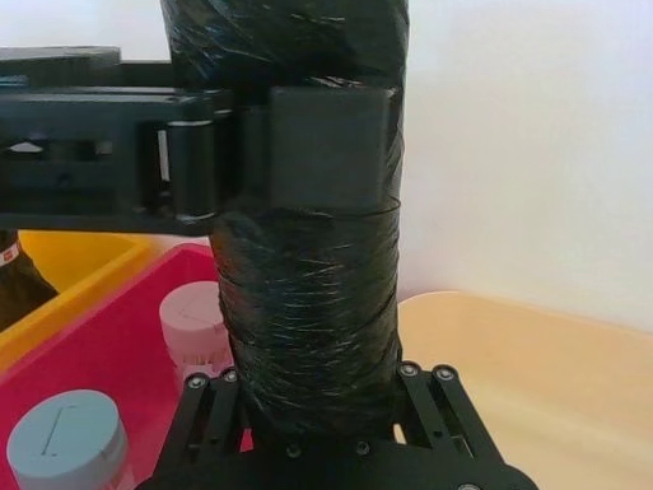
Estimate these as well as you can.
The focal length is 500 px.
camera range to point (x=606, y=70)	0.25 m.
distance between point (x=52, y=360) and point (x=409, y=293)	0.24 m.
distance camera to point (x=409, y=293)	0.36 m.
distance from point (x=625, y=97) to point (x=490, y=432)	0.22 m.
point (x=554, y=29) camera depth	0.25 m.
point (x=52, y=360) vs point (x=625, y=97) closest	Point (x=625, y=97).
